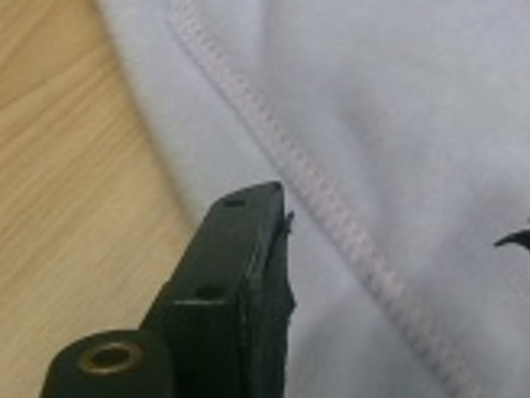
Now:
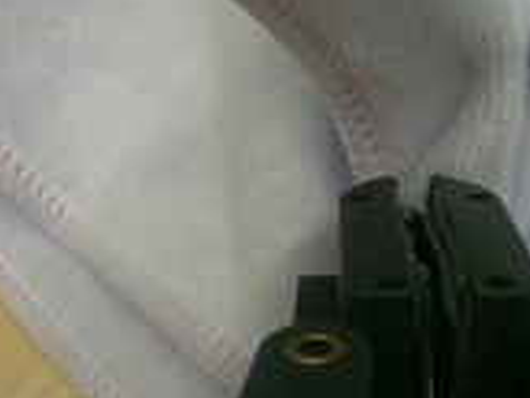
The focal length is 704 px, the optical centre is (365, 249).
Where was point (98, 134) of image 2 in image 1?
out of view
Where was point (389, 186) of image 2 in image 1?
moved
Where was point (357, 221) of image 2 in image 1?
on the gripper
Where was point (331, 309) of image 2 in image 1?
on the gripper
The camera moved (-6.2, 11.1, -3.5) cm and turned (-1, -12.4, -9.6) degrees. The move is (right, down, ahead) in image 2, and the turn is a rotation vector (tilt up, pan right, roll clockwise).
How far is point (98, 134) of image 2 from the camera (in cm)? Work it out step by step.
Same point in image 1: out of view, so can't triangulate
Depth ≈ 13.3 cm
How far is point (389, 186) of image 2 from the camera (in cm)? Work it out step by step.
Same point in image 1: it moved, so can't triangulate
Depth ≈ 11.3 cm
